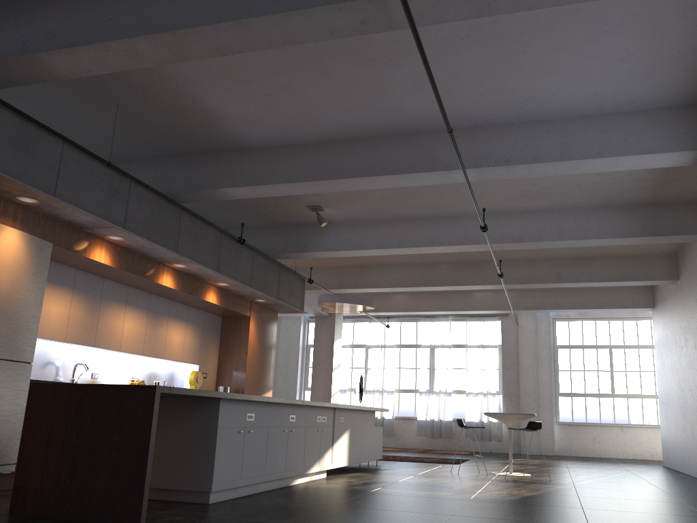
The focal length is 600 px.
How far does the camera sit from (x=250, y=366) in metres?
10.4

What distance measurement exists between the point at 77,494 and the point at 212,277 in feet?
15.6

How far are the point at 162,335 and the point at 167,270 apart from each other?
1252mm

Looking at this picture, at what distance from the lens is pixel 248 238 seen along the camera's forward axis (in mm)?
10535

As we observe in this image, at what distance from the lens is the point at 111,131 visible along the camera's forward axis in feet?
23.4

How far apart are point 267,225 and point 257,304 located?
1435 millimetres

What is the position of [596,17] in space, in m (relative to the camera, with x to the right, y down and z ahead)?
(1.78, -2.06, 4.83)

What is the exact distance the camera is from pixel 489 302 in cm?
1487

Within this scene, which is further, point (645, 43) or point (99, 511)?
point (645, 43)

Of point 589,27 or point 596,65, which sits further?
point 596,65

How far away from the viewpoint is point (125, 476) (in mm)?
4268

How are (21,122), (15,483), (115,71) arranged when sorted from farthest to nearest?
(21,122), (115,71), (15,483)

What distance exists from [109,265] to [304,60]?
11.5ft

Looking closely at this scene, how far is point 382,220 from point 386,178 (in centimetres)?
299

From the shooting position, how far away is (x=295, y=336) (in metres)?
18.8

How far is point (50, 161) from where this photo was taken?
18.7 feet

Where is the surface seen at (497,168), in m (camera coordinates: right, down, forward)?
(1.34, -1.15, 6.55)

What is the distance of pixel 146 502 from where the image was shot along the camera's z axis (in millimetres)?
4224

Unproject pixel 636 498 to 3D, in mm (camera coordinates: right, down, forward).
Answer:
(3009, 2564, 6919)

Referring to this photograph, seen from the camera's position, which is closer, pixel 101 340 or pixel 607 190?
pixel 101 340

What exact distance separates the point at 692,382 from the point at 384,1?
29.8 ft

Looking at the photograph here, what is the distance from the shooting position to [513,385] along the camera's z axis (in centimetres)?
1690

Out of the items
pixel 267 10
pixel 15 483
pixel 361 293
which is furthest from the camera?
pixel 361 293
